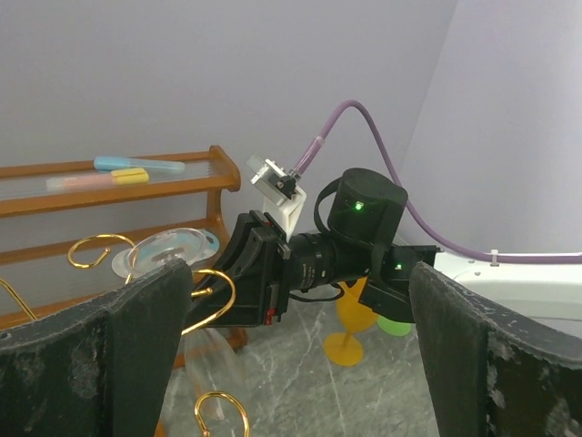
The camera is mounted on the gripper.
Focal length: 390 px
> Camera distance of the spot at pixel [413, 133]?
101.2 centimeters
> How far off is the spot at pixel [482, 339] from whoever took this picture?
8.2 centimeters
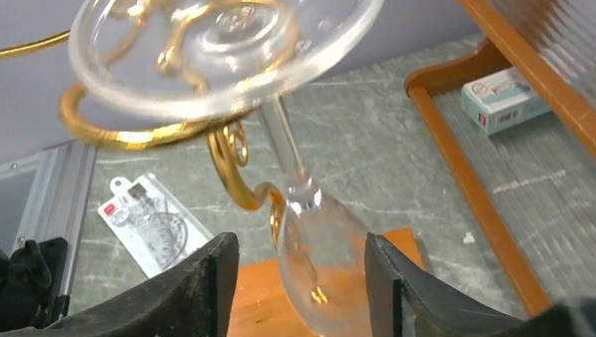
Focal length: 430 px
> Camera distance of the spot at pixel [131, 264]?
49.7 centimeters
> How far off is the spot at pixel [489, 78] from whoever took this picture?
48.8 centimeters
